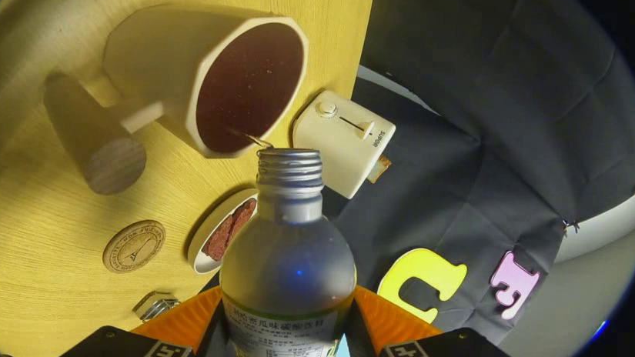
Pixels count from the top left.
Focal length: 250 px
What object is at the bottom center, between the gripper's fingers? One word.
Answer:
Bottle
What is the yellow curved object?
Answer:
It is a yellow letter C.
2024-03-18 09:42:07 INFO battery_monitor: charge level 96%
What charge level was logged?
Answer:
96%
How far into the scene is point 171,355, counting from the camera? I need it in inches.
Answer:
Depth: 2.1 inches.
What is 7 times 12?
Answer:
7 times 12 is 84.
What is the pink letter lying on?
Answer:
The pink letter is lying on black fabric.
